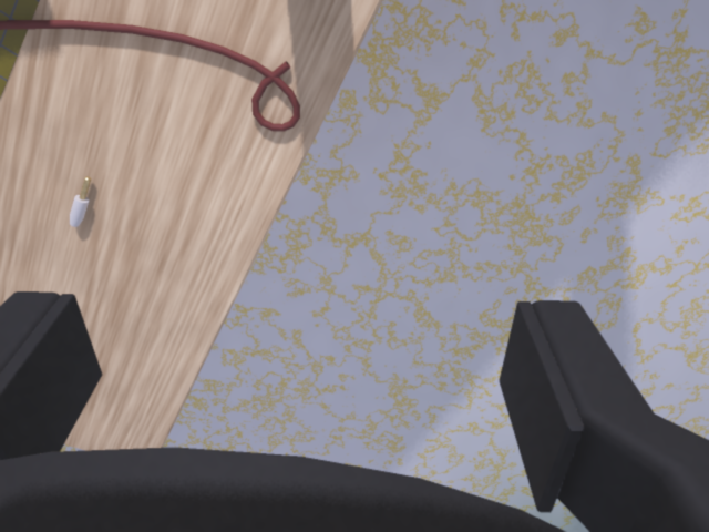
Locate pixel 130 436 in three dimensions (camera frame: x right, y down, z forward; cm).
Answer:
(-21.6, 16.4, 51.0)

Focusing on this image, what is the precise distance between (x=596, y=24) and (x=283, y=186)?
0.864m

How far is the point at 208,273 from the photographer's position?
0.405 metres

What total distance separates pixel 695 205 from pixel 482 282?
1.595 ft

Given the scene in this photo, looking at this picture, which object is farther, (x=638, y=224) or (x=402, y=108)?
(x=638, y=224)

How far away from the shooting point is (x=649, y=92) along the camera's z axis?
103.1 cm

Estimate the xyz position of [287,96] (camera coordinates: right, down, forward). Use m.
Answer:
(-0.042, -0.106, 0.332)

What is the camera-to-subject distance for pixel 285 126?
337 millimetres

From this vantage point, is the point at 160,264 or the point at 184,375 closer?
the point at 160,264

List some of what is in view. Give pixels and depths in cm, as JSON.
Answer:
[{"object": "plug", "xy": [80, 204], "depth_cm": 36.4}]

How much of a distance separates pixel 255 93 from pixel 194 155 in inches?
2.45

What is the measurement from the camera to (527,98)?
40.85 inches

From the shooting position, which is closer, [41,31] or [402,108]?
[41,31]

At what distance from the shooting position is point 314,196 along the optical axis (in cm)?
115.6

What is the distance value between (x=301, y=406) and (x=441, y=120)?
2.927 feet

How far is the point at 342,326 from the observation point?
1.356 meters

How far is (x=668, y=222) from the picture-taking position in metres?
1.188

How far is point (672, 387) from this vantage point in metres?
1.474
